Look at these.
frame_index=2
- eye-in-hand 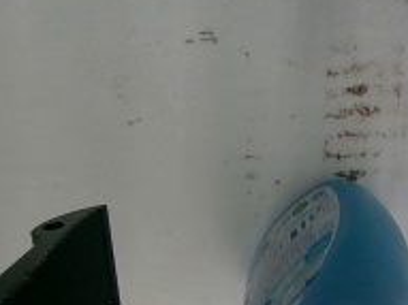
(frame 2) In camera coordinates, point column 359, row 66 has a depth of 9.1 inches.
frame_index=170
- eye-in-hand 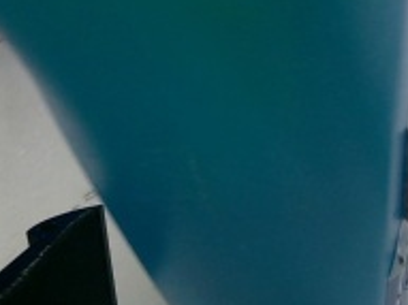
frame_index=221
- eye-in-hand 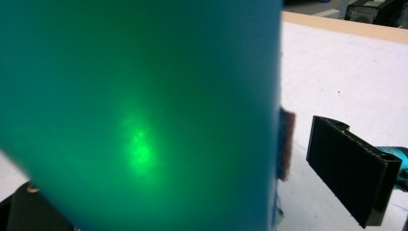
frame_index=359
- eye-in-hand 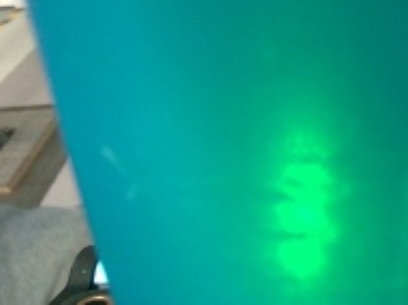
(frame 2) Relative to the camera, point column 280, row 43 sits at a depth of 9.3 inches.
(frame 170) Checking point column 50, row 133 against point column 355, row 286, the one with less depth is point column 355, row 286.
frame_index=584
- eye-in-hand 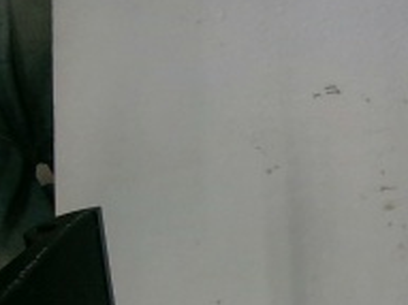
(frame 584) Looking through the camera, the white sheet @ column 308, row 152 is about 10.1 inches away.
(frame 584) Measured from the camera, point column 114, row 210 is 10.5 inches away.
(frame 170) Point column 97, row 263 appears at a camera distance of 3.8 inches.
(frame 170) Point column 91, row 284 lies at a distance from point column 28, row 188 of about 6.4 inches.
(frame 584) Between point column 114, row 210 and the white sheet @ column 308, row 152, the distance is 4.4 inches.
